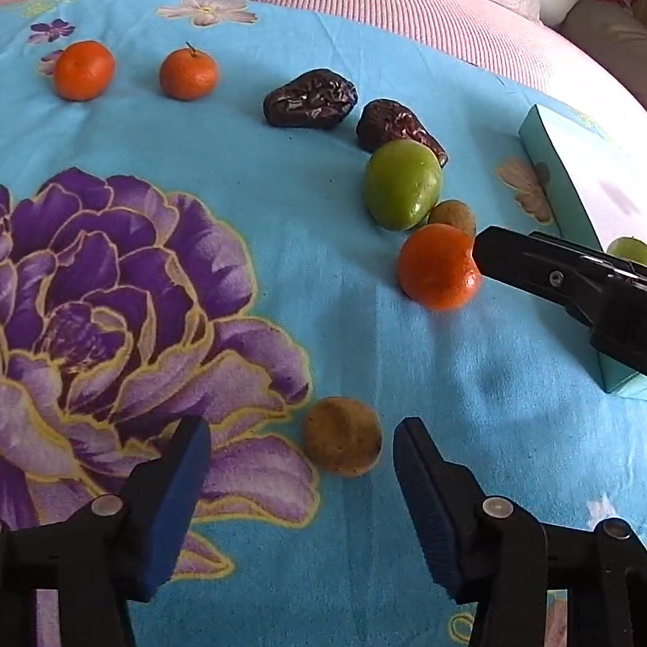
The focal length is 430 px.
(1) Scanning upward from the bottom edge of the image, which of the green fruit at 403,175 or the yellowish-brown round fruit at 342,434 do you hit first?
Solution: the yellowish-brown round fruit
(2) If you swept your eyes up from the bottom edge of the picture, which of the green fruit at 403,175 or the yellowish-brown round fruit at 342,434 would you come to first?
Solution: the yellowish-brown round fruit
